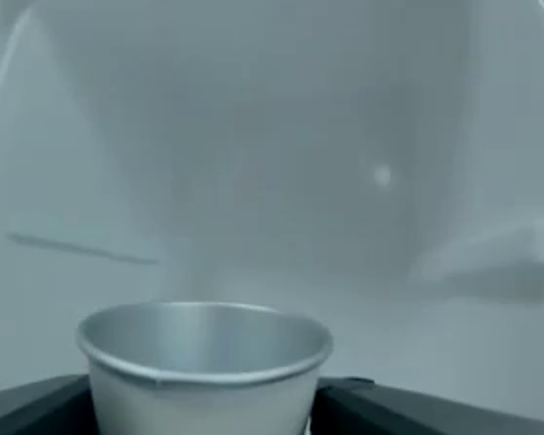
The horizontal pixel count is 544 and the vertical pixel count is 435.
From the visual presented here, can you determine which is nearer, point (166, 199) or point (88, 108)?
point (88, 108)

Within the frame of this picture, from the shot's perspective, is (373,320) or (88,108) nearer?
(88,108)

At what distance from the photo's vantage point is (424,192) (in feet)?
0.703

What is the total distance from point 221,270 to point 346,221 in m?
0.108

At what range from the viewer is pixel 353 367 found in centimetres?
20.5

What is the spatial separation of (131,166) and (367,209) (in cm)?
18.3

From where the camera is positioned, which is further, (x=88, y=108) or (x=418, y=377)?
(x=418, y=377)

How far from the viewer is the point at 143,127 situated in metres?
0.219

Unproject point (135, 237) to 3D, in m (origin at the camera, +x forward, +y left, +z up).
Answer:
(0.212, 0.106, -0.015)

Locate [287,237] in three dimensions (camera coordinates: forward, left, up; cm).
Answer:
(23.7, -1.3, -1.5)

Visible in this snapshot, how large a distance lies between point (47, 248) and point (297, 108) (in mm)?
213

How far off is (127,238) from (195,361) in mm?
146

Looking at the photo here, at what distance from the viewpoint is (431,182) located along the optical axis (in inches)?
8.40

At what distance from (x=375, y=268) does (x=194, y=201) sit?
0.160 metres

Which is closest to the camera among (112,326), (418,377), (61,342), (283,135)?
(112,326)

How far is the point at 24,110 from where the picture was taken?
0.417ft

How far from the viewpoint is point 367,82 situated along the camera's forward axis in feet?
0.736

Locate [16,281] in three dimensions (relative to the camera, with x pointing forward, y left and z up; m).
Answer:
(0.123, 0.141, -0.036)

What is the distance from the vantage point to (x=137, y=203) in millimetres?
215

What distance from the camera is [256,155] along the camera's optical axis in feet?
0.819

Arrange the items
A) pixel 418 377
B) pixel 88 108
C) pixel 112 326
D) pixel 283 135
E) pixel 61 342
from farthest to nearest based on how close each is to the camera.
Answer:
pixel 283 135, pixel 418 377, pixel 88 108, pixel 61 342, pixel 112 326

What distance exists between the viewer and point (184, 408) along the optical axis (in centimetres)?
4.8

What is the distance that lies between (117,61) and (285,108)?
13.7cm
